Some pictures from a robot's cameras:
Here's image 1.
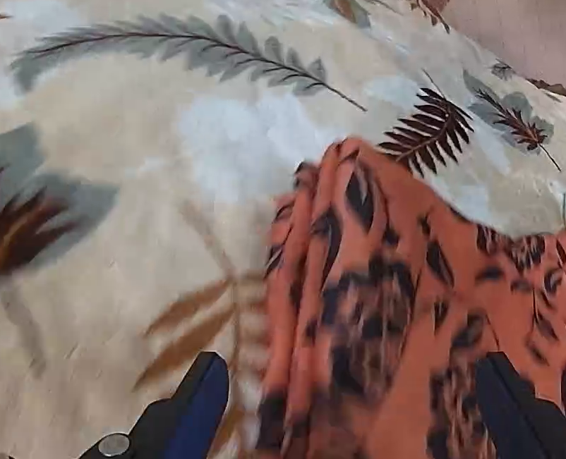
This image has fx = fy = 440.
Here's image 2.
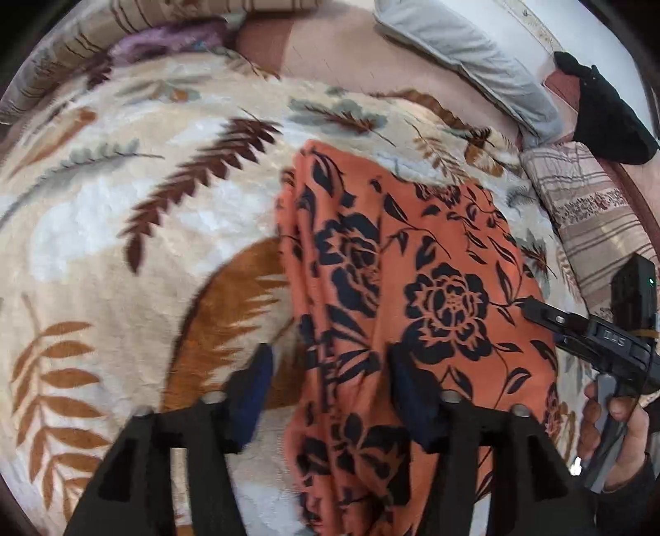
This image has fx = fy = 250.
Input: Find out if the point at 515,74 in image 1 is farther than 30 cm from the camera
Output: Yep
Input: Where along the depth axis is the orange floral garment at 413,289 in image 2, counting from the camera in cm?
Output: Approximately 13.4 cm
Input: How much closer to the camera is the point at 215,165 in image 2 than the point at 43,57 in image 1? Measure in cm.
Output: 3.1 cm
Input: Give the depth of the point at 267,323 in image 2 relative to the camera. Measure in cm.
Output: Approximately 14.6 cm
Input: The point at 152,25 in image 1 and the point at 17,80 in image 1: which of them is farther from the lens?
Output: The point at 152,25 in image 1
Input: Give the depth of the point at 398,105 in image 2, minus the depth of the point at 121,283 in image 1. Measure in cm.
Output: 21.2 cm
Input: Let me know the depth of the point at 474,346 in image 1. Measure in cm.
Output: Approximately 17.9 cm
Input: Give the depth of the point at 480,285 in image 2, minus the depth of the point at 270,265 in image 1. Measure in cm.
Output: -5.1 cm
